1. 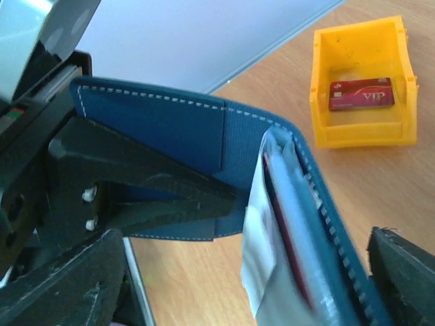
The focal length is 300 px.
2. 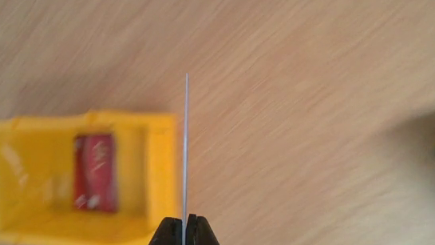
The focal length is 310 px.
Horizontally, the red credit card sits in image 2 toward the left.
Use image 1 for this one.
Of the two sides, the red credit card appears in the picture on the right.
